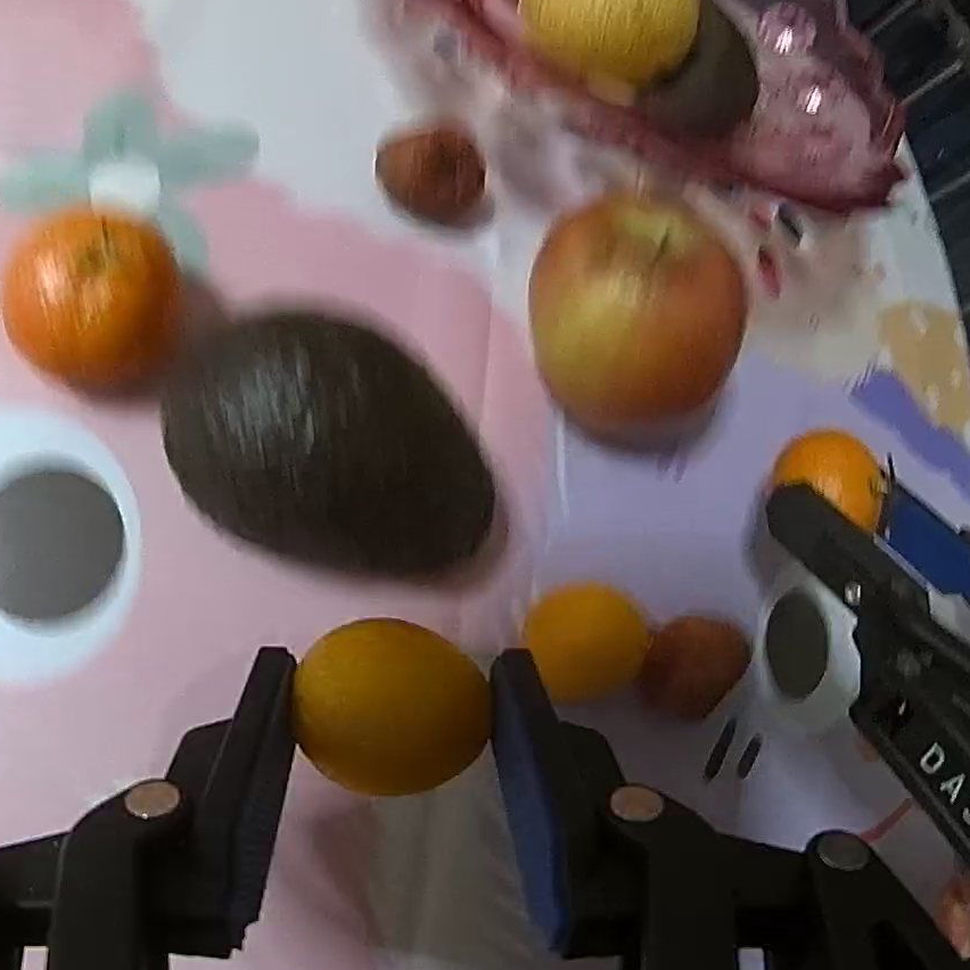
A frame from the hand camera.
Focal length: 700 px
**If a caption for this image read 'the brown wrinkled fruit at [693, 666] is on the left, the avocado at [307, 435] is on the right', would the caption contain an error?**
yes

**Is the brown wrinkled fruit at [693, 666] closer to the left or right edge of the photo?**
right

**If this photo were printed on thin paper, held up to a light and viewed from the back, on which side would the avocado be: left or right?**
right

